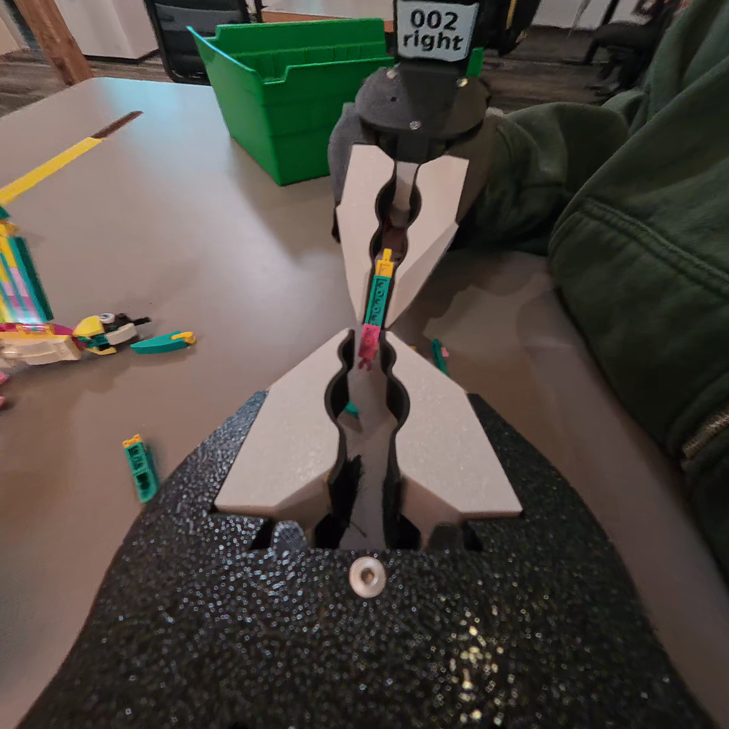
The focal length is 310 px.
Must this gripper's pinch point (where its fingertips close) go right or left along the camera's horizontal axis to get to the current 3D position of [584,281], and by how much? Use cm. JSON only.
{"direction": "right", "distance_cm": 14.5}

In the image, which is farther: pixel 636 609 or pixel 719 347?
pixel 719 347

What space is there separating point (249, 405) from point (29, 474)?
0.564ft

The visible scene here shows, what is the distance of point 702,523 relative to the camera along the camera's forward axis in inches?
6.05

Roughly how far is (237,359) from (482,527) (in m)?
0.193

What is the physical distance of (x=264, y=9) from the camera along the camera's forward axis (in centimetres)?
124.2

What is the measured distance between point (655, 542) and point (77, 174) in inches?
24.04

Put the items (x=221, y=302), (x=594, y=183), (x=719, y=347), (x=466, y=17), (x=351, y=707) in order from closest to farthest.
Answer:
1. (x=351, y=707)
2. (x=719, y=347)
3. (x=466, y=17)
4. (x=594, y=183)
5. (x=221, y=302)

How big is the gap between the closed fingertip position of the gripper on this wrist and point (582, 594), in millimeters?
120

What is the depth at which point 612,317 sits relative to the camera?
18.1 cm

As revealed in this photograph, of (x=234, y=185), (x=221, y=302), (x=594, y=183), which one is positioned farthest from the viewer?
(x=234, y=185)

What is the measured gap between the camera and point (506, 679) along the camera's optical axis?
4.0 centimetres

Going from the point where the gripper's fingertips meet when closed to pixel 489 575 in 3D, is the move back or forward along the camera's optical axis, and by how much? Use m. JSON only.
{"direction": "back", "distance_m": 0.102}

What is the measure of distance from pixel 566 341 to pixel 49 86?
432.1 cm

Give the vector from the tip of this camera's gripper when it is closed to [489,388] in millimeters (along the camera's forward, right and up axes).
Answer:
(55, 85, -31)

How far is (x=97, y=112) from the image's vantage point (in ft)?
1.547

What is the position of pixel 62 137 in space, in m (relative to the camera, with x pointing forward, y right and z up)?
(0.415, -0.409, 0.308)

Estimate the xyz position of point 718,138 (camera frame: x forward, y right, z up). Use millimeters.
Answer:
(150, 174, 111)

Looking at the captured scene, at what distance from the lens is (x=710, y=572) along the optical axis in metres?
0.149

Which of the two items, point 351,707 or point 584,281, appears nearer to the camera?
point 351,707

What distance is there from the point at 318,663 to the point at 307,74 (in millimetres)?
400

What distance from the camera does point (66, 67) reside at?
2395 mm

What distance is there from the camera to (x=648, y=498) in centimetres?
16.8

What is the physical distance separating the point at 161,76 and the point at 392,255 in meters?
4.148

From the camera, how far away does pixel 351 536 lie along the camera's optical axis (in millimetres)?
153

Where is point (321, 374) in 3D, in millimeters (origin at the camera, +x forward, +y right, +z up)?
(103, -14, -4)
